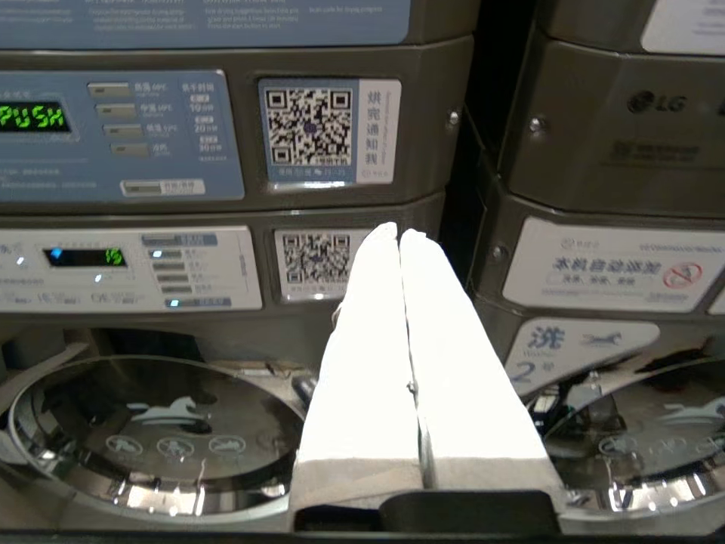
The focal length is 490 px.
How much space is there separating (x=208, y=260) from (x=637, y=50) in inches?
14.43

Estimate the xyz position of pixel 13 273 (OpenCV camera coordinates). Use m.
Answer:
(-0.322, 0.002, 0.447)

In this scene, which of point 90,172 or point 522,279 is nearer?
point 90,172

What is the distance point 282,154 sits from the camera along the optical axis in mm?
381

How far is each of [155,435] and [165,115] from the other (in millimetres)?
522

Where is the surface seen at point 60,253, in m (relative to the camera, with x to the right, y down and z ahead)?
(-0.268, -0.017, 0.432)

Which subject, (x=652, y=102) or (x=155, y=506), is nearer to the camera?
(x=652, y=102)

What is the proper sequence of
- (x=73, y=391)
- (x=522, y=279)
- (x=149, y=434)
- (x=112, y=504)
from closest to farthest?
(x=522, y=279), (x=73, y=391), (x=149, y=434), (x=112, y=504)

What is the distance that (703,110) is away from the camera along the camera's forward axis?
1.171ft

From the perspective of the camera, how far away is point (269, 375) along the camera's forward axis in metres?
0.61

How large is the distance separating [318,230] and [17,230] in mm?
255

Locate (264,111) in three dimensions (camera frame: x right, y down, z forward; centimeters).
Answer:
(-7.1, -11.6, 35.7)

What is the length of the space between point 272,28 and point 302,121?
0.07 metres

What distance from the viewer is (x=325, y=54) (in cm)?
32.8

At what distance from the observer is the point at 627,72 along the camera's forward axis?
0.34 meters

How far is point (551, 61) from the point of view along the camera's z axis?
0.36 meters

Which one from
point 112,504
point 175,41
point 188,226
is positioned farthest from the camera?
point 112,504

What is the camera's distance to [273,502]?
83.4 centimetres

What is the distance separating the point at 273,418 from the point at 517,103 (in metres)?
0.51

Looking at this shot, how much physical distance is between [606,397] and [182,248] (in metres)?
0.56

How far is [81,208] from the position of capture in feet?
1.31

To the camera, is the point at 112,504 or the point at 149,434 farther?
the point at 112,504

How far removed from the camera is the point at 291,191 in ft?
1.32
